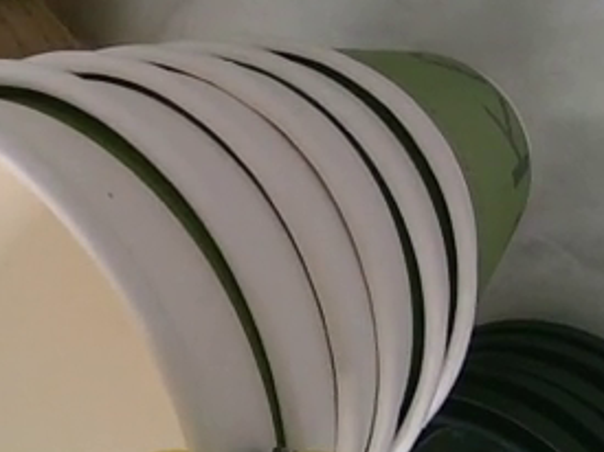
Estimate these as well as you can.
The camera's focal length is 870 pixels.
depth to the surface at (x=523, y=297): 261 millimeters
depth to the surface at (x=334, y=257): 115 millimeters
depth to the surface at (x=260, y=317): 98 millimeters
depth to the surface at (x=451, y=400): 206 millimeters
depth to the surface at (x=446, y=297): 147 millimeters
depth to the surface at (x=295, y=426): 100 millimeters
